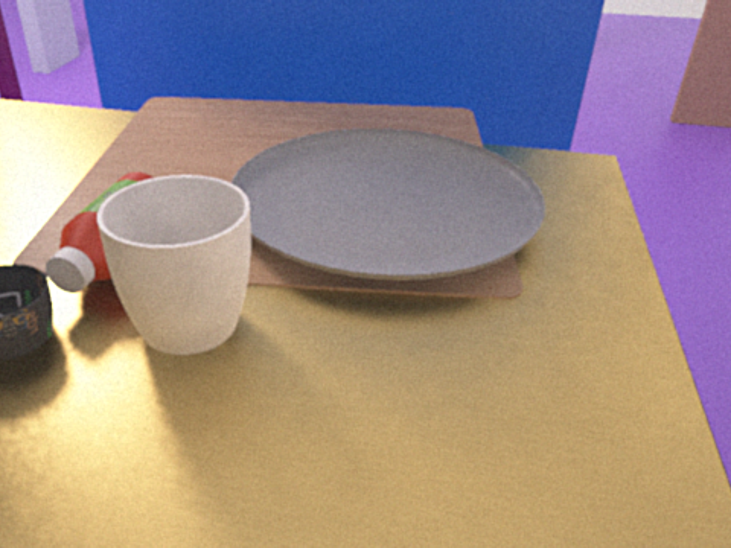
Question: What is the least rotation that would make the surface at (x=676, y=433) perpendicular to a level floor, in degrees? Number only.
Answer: 90

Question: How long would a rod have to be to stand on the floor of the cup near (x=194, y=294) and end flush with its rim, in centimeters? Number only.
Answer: 9

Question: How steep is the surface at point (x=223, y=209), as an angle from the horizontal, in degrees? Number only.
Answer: 88

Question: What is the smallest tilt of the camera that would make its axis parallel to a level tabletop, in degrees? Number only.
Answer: 34

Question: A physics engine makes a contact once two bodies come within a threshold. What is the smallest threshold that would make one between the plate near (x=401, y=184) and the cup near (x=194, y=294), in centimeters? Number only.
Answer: 4

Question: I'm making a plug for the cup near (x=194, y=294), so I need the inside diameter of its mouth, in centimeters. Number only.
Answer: 9

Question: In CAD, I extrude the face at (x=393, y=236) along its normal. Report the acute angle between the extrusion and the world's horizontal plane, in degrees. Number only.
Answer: 90

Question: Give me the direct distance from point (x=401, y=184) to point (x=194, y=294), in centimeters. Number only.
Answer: 30

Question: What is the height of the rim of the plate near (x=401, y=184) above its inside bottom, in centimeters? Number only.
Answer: 2

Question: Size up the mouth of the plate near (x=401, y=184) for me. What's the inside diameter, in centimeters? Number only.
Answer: 27

